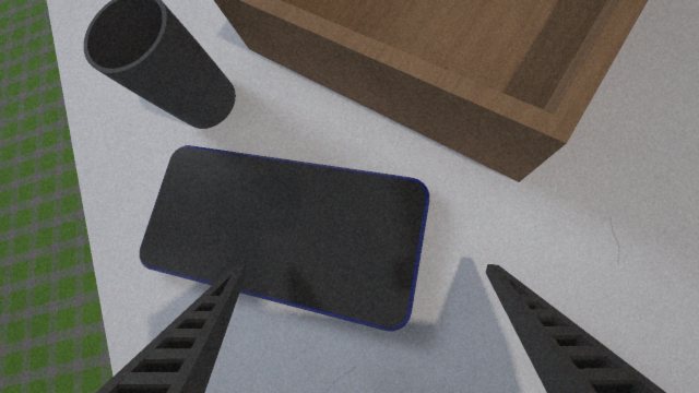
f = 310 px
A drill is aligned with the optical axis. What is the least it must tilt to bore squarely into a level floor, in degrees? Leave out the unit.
17
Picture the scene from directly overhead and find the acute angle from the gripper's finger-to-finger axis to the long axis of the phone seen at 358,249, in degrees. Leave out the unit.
12
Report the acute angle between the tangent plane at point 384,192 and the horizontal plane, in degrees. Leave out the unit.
0
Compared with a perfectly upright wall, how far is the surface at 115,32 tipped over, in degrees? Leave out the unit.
1
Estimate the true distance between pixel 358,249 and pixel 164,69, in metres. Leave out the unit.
0.120
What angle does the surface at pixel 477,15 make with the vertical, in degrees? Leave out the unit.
90
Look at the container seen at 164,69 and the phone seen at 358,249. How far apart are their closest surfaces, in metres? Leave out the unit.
0.013
